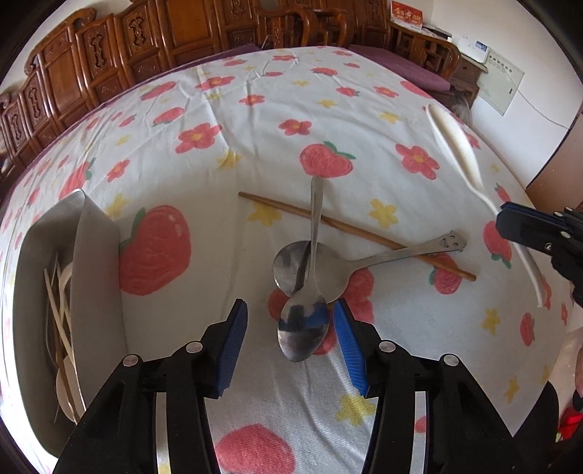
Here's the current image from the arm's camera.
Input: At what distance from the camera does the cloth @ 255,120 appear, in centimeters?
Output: 22.5 cm
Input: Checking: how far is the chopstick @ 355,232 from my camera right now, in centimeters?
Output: 15.9 cm
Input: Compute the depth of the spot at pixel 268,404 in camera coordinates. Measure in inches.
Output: 4.2 in
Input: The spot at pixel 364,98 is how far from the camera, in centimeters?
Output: 26.0 cm
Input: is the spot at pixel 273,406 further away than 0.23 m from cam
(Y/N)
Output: N
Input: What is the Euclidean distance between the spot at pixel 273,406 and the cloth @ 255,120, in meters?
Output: 0.268 m
